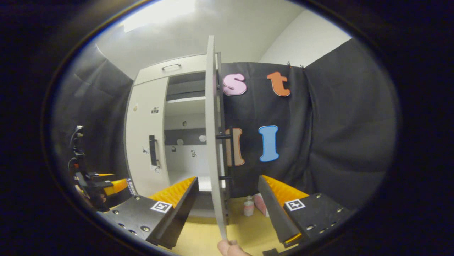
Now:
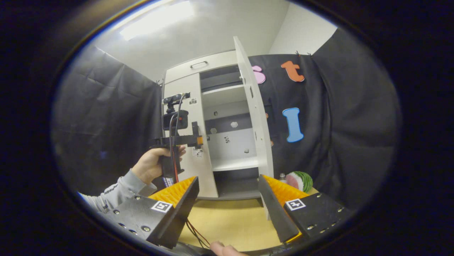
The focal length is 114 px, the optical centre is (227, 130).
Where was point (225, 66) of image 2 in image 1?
[198, 72]
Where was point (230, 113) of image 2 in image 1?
[199, 125]
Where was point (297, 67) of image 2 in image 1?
[284, 80]
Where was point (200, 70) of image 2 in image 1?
[170, 74]
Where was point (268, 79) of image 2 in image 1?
[249, 90]
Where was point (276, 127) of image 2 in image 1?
[249, 144]
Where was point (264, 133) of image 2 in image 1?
[213, 176]
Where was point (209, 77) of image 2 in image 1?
[181, 83]
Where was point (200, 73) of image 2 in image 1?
[170, 77]
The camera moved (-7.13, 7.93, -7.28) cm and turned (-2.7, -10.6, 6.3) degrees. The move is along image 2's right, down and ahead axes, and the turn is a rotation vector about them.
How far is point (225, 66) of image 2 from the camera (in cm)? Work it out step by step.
Same point in image 1: (198, 72)
Lens distortion: too large to triangulate
Estimated depth ≈ 54.0 cm
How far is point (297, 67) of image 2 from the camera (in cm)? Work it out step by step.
Same point in image 1: (284, 80)
Lens distortion: too large to triangulate
Estimated depth ≈ 74.3 cm
